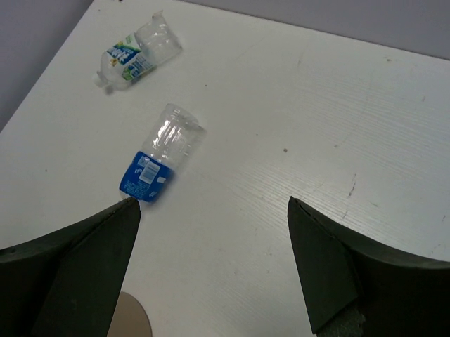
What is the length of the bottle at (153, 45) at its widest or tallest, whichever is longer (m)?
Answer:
0.193m.
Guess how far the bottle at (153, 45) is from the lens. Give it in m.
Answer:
0.543m.
